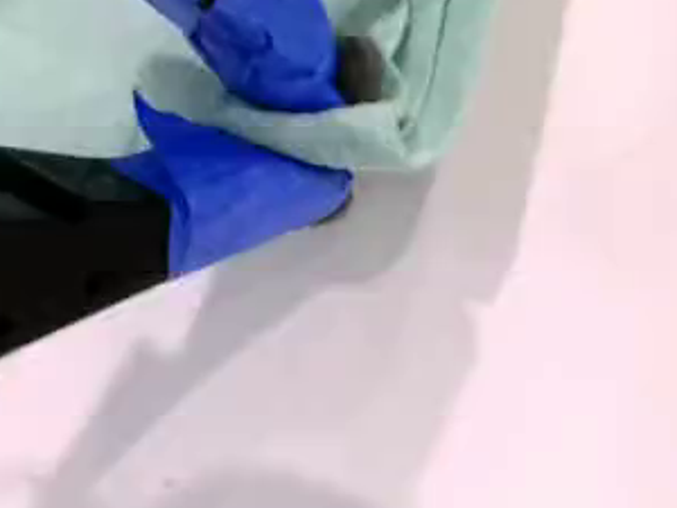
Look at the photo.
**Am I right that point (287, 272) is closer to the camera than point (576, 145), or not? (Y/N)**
N.

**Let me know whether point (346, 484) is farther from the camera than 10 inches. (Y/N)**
N.

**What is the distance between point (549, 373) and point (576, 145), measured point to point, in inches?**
1.5 inches.

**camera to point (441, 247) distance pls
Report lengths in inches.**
6.0 inches.

